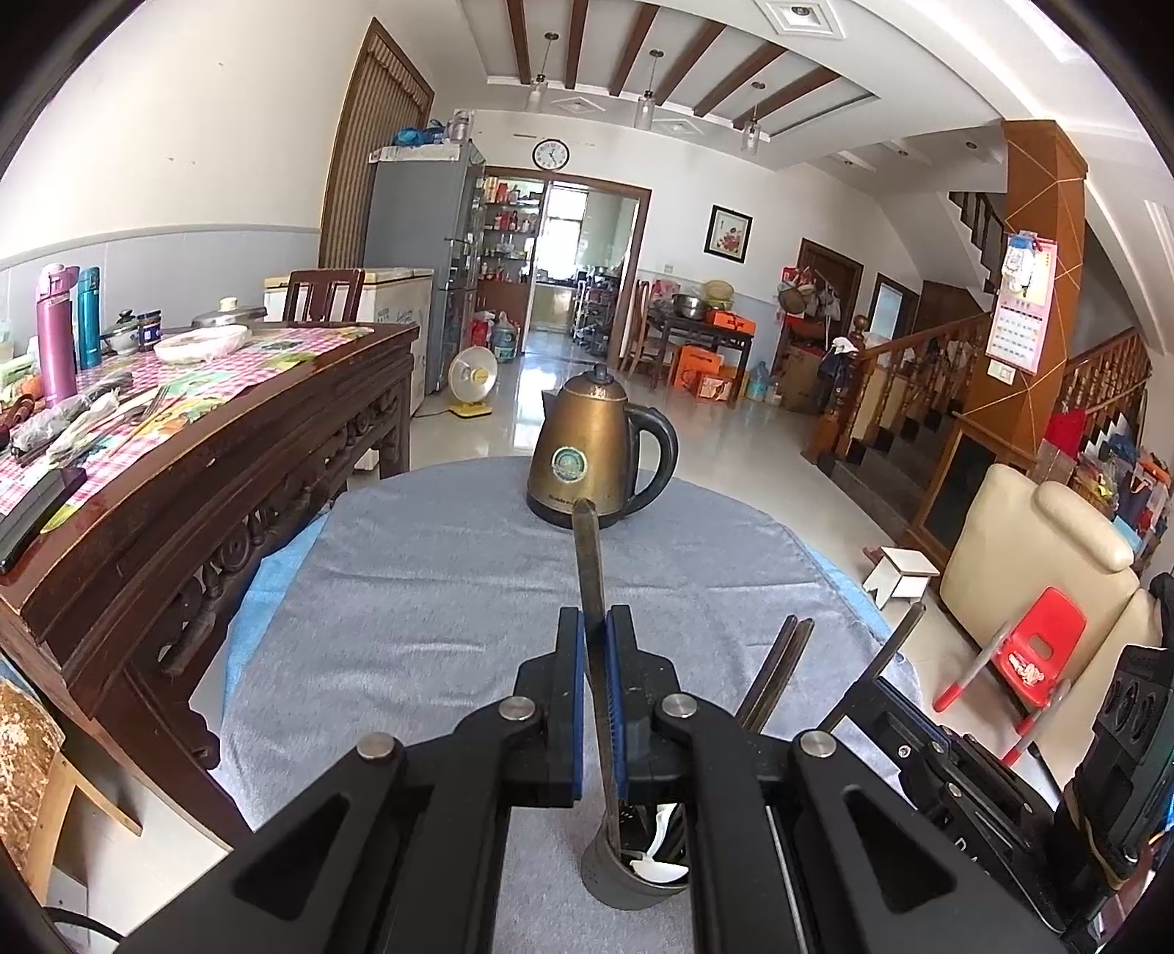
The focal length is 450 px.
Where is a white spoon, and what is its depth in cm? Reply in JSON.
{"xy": [658, 872], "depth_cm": 17.6}
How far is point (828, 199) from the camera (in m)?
3.679
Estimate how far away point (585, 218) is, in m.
4.037
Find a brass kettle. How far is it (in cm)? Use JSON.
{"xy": [588, 442], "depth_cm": 61.5}
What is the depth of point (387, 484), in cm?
67.4
